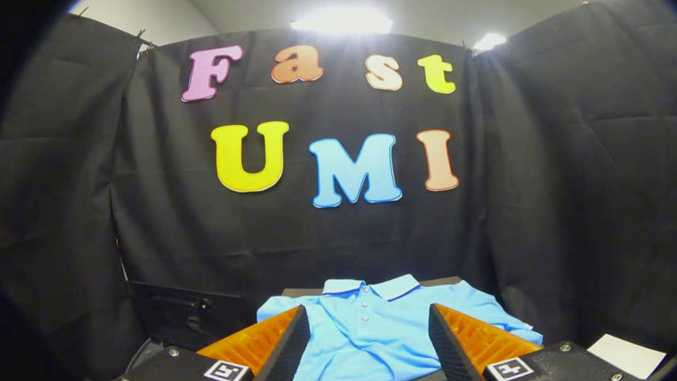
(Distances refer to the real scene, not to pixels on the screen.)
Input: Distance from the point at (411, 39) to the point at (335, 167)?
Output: 90.8 centimetres
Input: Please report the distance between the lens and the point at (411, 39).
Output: 112.3 centimetres
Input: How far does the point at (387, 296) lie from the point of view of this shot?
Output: 38.4 centimetres
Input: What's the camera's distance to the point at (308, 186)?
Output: 102.4 centimetres
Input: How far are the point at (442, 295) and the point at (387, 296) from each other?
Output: 9.2 centimetres
